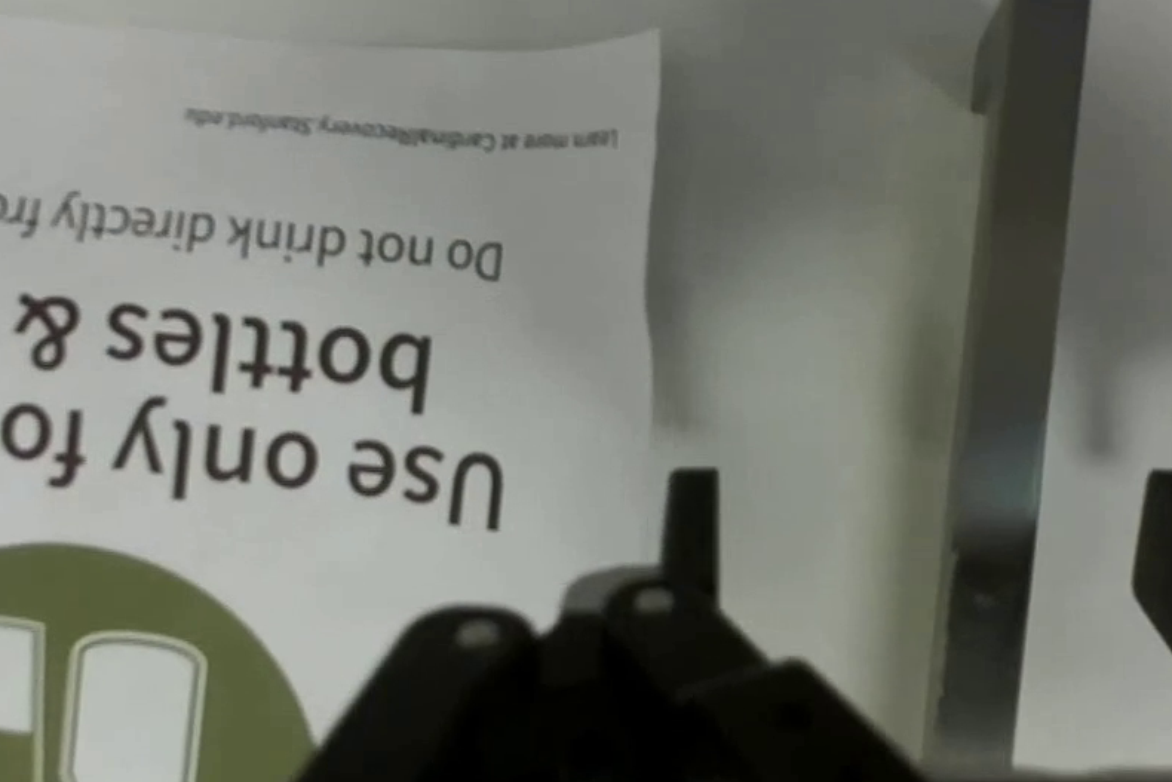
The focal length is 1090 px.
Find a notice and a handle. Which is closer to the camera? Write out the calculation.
Notice: pixel (215, 319), depth: about 19.4 cm
Handle: pixel (1014, 258), depth: about 16.9 cm
Comparison: 16.9 < 19.4
Closer to the camera: handle
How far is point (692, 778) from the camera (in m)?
0.10
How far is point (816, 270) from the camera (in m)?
0.19
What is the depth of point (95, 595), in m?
0.19
